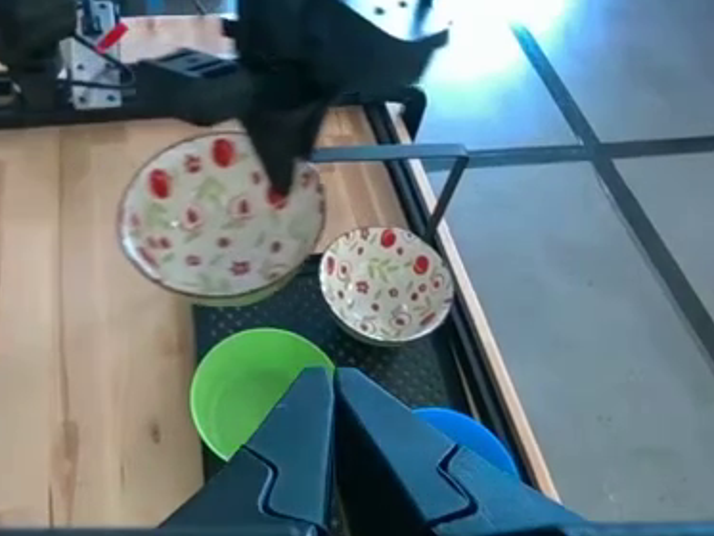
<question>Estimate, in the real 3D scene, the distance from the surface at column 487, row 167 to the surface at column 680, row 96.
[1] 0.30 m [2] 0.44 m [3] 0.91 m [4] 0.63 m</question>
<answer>3</answer>
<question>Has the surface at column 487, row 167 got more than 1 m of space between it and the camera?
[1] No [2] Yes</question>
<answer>2</answer>
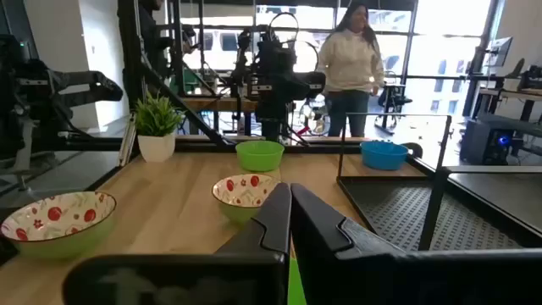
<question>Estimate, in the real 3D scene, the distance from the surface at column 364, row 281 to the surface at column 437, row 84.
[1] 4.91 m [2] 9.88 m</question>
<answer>1</answer>
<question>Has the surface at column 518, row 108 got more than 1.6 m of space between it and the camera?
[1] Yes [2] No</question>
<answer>1</answer>
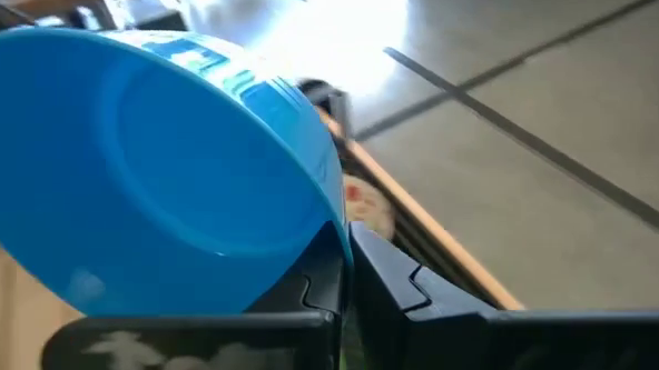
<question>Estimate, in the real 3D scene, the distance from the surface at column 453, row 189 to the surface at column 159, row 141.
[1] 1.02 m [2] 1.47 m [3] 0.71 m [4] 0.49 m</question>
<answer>2</answer>
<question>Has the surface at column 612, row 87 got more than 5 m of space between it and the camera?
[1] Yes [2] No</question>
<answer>2</answer>
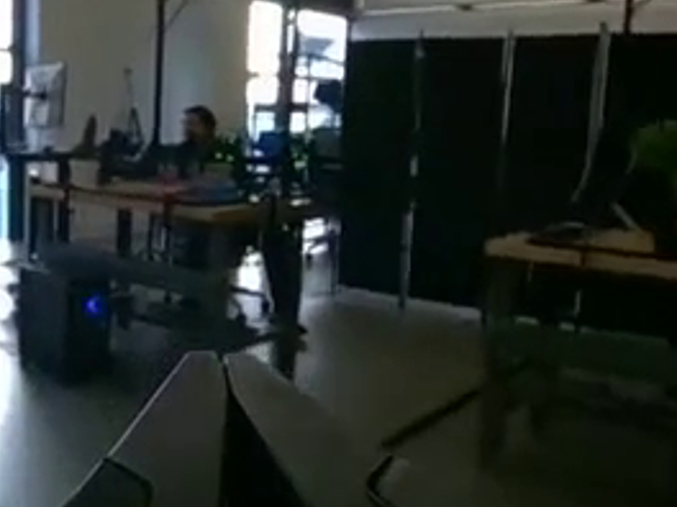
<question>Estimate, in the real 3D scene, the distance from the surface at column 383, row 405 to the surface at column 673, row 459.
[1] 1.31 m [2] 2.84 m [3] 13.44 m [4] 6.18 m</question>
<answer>1</answer>
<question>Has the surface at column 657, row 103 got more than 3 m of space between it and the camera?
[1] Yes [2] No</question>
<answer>1</answer>
